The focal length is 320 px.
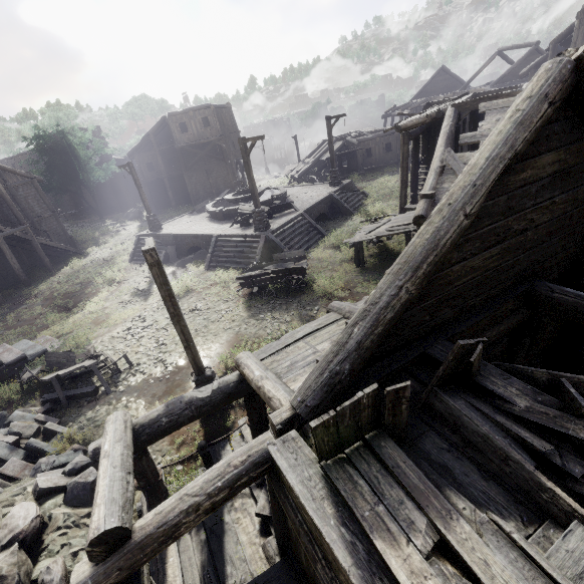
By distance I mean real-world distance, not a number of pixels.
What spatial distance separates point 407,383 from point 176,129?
1447 inches

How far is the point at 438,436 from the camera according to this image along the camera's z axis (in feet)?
11.7

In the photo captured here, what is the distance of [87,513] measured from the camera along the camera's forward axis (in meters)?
6.44

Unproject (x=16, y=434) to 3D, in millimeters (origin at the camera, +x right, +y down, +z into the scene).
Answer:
(-7673, 3977, 8544)

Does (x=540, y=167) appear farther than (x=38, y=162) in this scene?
No

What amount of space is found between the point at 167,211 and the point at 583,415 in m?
41.1

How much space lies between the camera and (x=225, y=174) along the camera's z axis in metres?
37.6

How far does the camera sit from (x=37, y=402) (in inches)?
416

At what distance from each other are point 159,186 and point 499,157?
140 feet

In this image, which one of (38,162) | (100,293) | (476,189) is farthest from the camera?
(38,162)

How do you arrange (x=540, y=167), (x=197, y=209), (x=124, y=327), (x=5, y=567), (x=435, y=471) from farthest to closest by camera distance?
(x=197, y=209) → (x=124, y=327) → (x=5, y=567) → (x=540, y=167) → (x=435, y=471)

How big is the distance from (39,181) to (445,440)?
35.3m

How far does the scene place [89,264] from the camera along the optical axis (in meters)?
24.7

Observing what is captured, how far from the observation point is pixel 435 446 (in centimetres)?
348

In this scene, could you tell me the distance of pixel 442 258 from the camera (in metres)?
3.88

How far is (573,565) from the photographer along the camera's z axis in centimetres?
232

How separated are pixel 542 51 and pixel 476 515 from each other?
143ft

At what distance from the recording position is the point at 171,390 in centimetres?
991

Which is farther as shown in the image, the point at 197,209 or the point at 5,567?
the point at 197,209

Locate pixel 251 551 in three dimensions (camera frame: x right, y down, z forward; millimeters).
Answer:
(-721, 4539, 5466)

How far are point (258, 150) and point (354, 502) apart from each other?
261ft

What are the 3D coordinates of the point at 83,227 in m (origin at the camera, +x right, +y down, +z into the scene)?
(-24.41, -7.55, 36.90)

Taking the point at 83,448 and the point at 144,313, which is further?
the point at 144,313
